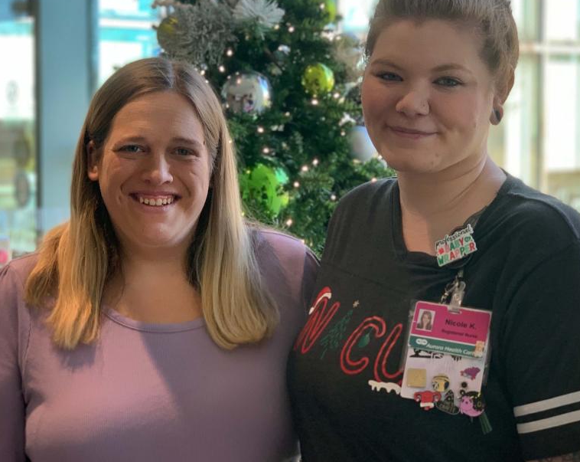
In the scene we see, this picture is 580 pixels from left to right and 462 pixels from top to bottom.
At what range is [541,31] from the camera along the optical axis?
12.2 ft

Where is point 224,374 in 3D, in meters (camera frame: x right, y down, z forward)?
(-0.13, 0.29, 1.72)

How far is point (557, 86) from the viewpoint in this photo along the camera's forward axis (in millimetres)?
3789

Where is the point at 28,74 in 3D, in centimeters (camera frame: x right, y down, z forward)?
(-153, -92, 499)

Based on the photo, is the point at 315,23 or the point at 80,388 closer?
the point at 80,388

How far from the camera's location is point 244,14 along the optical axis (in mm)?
2566

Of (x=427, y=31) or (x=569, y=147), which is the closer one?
(x=427, y=31)

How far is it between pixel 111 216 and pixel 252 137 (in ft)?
3.03

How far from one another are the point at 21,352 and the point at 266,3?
1.40 metres

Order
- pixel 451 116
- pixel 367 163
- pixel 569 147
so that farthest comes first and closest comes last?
pixel 569 147 → pixel 367 163 → pixel 451 116

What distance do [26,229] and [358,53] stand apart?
2.94 meters

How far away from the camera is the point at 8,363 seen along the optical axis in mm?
1689

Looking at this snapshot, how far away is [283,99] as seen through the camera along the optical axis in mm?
2701

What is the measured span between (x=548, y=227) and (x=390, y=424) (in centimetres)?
42

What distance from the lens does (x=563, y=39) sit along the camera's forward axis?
3726 millimetres

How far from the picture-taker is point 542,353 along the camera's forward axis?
50.3 inches

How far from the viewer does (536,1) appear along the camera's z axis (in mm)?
3749

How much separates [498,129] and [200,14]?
182 cm

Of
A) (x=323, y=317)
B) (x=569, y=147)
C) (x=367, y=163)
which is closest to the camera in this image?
(x=323, y=317)

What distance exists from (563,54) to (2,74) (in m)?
3.22

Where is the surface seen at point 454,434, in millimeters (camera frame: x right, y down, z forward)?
(267, 328, 1389)

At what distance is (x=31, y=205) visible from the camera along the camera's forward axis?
503 cm
